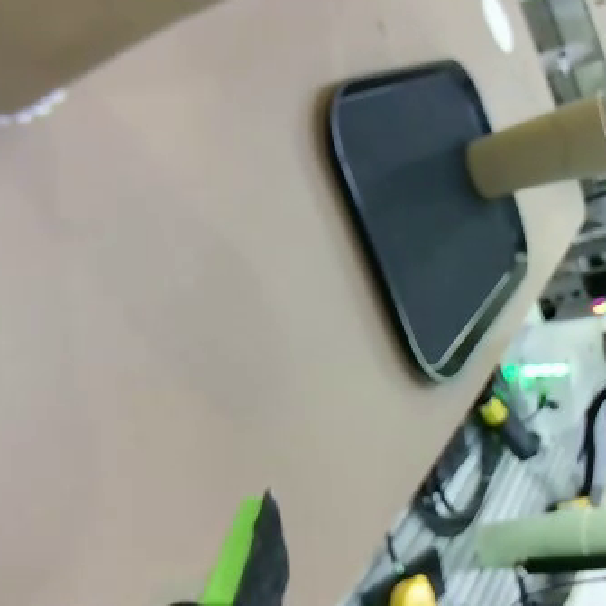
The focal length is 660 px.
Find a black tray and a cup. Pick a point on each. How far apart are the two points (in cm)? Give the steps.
Black tray: pixel (444, 247), depth ~ 61.5 cm
Cup: pixel (572, 141), depth ~ 63.7 cm
Gap in the image plane ~ 17.0 cm
Depth gap = 63.7 - 61.5 = 2.2 cm
Distance = sqrt(gap in the image plane**2 + depth gap**2) = sqrt(17.0**2 + 2.2**2) = 17.1 cm
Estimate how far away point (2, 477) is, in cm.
22.8
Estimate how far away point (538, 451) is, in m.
1.008
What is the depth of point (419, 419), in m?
0.518
